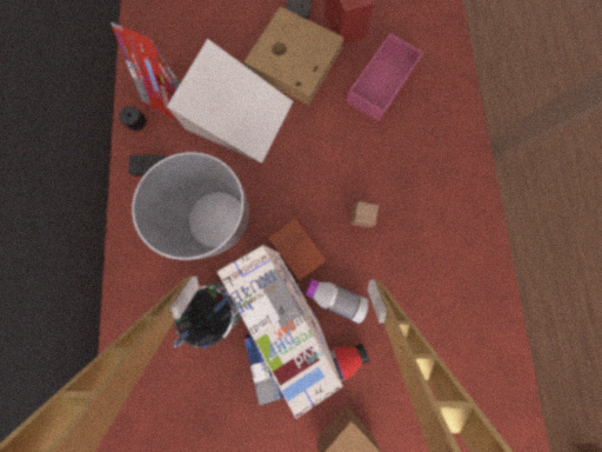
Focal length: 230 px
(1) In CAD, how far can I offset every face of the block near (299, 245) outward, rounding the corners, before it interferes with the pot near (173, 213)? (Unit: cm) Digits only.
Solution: 4.4
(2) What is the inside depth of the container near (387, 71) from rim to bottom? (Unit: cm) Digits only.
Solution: 2.5
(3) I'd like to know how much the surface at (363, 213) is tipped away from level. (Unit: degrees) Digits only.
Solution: 1
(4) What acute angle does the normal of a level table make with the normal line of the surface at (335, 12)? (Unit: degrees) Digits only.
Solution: 90
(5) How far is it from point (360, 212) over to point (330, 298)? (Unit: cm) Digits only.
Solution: 16.1
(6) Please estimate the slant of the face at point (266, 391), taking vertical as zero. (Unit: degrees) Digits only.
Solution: 90
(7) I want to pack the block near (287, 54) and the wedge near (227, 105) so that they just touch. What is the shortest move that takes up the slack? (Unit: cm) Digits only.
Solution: 0.9
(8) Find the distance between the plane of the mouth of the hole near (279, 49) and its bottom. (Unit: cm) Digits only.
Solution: 2.0
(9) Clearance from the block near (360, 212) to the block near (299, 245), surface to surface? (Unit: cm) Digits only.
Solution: 8.2
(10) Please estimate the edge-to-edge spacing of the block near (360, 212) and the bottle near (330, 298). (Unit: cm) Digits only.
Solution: 11.9
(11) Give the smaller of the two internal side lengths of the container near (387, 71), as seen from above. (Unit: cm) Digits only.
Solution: 7.6
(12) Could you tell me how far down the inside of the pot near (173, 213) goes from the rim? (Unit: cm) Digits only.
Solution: 12.2
